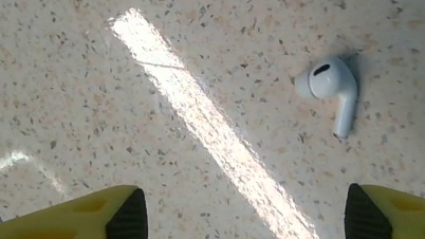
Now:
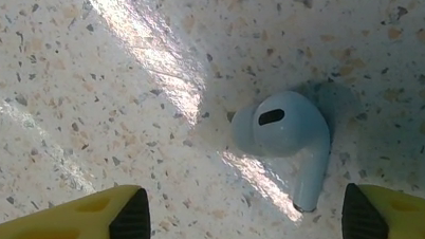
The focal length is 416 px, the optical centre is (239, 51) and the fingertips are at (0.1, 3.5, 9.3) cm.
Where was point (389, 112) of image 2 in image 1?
[394, 73]
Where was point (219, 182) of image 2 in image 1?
[282, 126]
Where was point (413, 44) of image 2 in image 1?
[407, 30]
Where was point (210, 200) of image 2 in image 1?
[276, 140]
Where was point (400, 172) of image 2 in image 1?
[402, 113]
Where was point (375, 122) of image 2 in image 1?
[385, 79]
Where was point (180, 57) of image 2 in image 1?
[261, 42]
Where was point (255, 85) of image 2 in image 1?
[309, 59]
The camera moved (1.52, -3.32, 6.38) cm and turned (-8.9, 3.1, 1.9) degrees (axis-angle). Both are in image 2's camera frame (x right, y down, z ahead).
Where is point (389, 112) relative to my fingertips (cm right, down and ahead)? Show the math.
Same point in image 1: (394, 73)
Lens distortion: small
Corrected for the turn = (394, 73) rotated by (8.9, -3.1, -1.9) degrees = (369, 4)
Shift in y = 4 - 112 = -108 px
Pixels from centre = 4 - 51 = -47 px
Depth = (focal length * move down - pixels from centre * move ahead) / shift = (416 * (-3.32) - (-47) * 6.38) / (-108) = (-1381.12 - (-299.86)) / (-108) = -1081.26 / (-108) = 10.0 cm
Right of the camera = (x - centre x) * depth / focal length = (389 - 239) * 10.0 / 416 = 3.6 cm
Down from the camera = (y - centre y) * depth / focal length = (112 - 51) * 10.0 / 416 = 1.5 cm
Offset = (right, down, depth) - fingertips = (3.6, 1.5, 10.0) - (0.1, 3.5, 9.3) = (3.5, -2.0, 0.7) cm
Between the fingers? no
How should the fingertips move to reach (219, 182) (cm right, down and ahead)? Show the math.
Same point in image 1: (282, 126)
Lens distortion: small
Corrected for the turn = (282, 126) rotated by (8.9, -3.1, -1.9) degrees = (260, 59)
Shift in y = 59 - 182 = -123 px
Pixels from centre = 59 - 51 = 8 px
Depth = (focal length * move down - pixels from centre * move ahead) / shift = (416 * (-3.32) - 8 * 6.38) / (-123) = (-1381.12 - 51.04) / (-123) = -1432.16 / (-123) = 11.6 cm
Right of the camera = (x - centre x) * depth / focal length = (219 - 239) * 11.6 / 416 = -0.6 cm
Down from the camera = (y - centre y) * depth / focal length = (182 - 51) * 11.6 / 416 = 3.7 cm
Offset = (right, down, depth) - fingertips = (-0.6, 3.7, 11.6) - (0.1, 3.5, 9.3) = (-0.7, 0.2, 2.3) cm
Between the fingers? no
